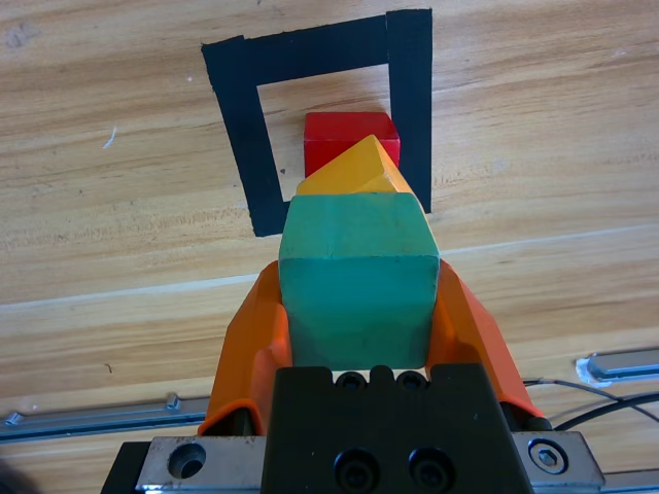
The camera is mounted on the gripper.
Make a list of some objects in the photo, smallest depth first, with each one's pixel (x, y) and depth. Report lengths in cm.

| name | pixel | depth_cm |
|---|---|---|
| yellow triangular block | [366, 167] | 14.0 |
| red cube block | [327, 135] | 17.0 |
| black tape square | [402, 39] | 18.0 |
| metal rail | [615, 366] | 29.4 |
| metal rail | [174, 412] | 31.5 |

